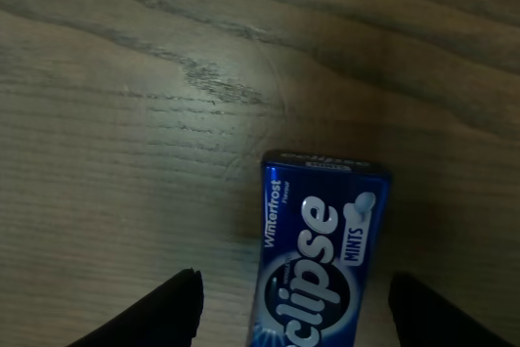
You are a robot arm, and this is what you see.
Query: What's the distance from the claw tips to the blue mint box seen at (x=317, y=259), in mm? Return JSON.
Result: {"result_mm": 8}
